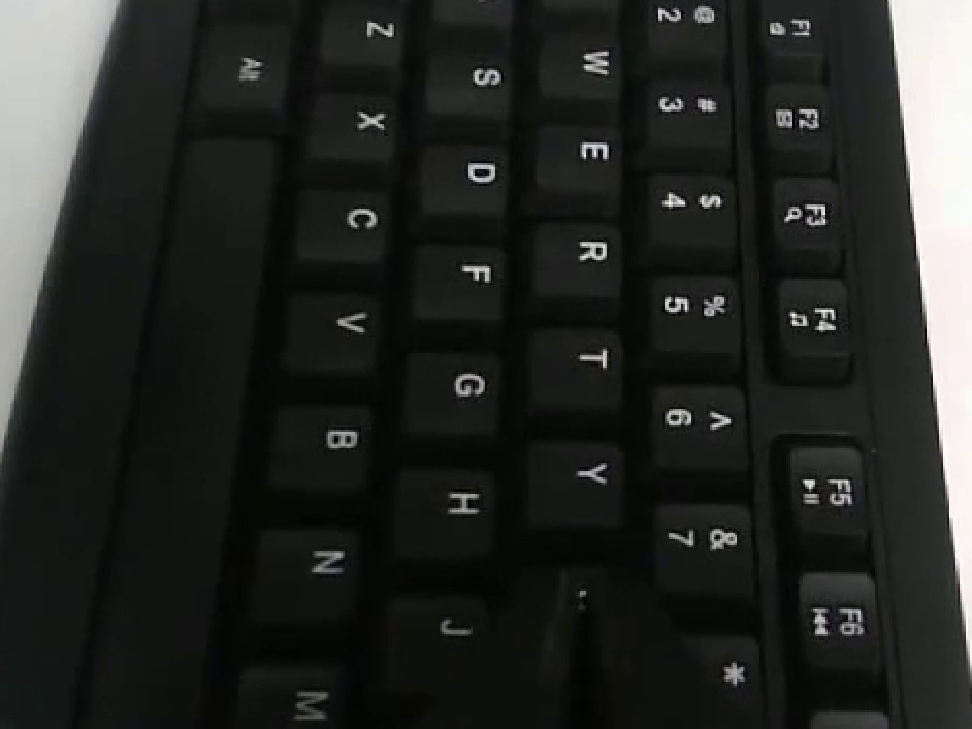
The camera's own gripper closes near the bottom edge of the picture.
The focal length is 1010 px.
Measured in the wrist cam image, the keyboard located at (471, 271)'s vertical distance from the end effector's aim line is 1.5 inches up.
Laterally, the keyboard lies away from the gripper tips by 0.6 inches to the left.
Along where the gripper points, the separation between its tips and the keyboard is 2.3 inches.
